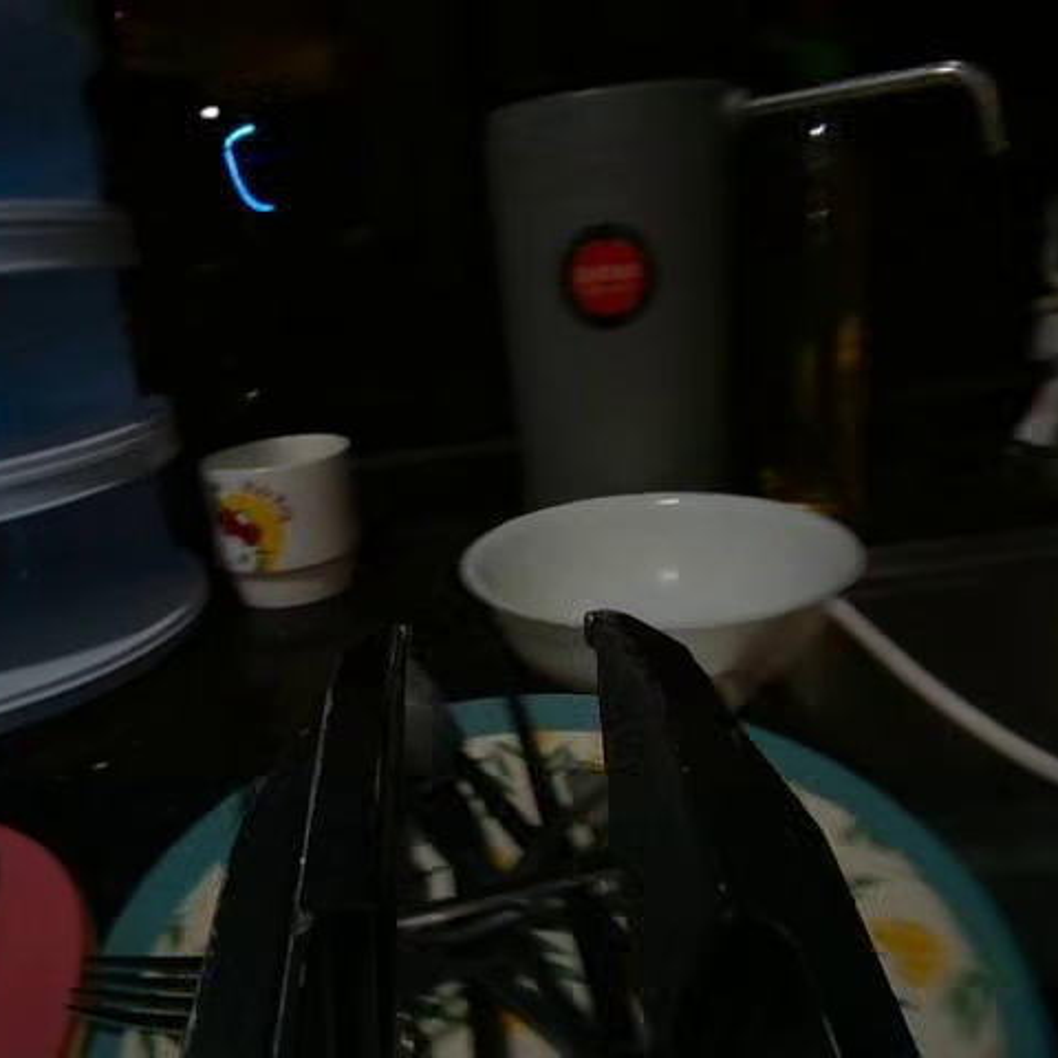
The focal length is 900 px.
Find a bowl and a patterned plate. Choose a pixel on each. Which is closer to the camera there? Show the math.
Bowl: pixel (732, 574), depth ~ 39.9 cm
Patterned plate: pixel (953, 964), depth ~ 19.6 cm
Depths: 19.6 < 39.9
Answer: patterned plate
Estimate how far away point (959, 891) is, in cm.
21.4
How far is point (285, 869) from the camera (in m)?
0.070
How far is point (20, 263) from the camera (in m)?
0.368
